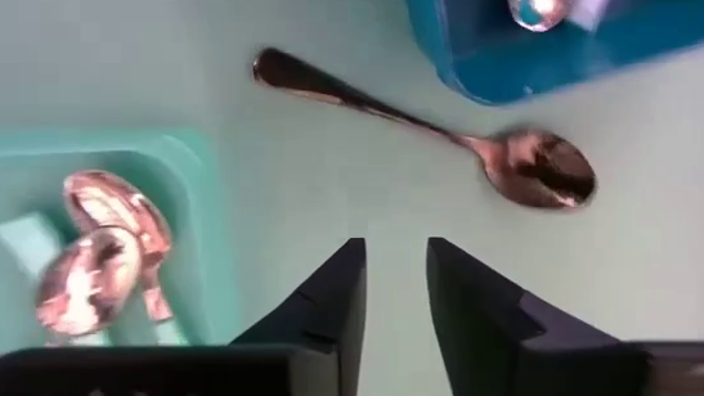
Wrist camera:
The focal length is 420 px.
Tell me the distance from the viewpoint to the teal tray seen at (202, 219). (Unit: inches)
8.3 inches
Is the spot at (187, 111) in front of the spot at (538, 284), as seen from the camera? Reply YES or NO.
YES
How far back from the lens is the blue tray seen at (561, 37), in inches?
7.5 inches
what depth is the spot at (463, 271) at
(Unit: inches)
3.3 inches
